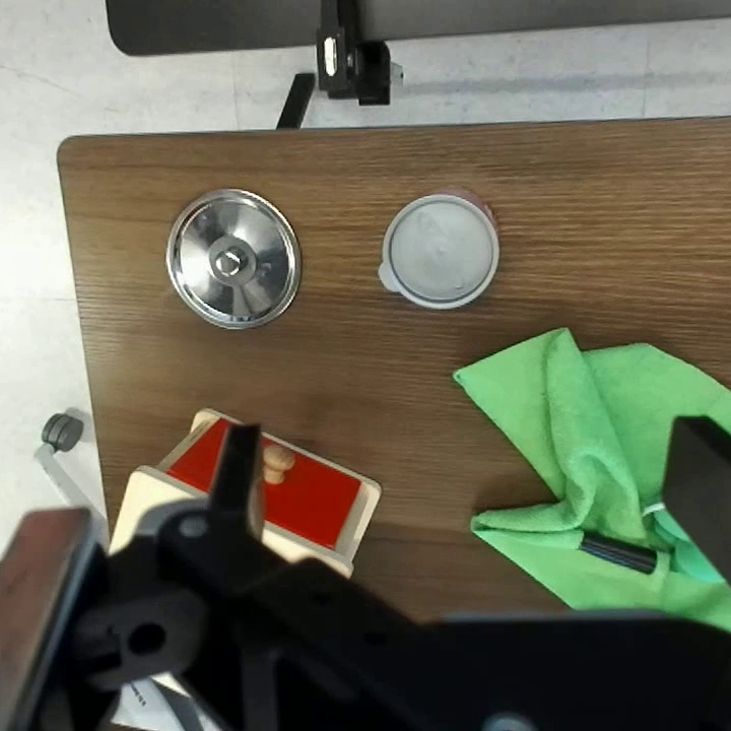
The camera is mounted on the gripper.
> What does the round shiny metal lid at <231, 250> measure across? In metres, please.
roughly 0.101 metres
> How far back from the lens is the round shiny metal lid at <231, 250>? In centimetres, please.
roughly 52.9 centimetres
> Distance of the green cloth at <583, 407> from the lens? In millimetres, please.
roughly 480 millimetres
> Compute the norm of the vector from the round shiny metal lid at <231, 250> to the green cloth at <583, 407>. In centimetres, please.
roughly 26.3 centimetres
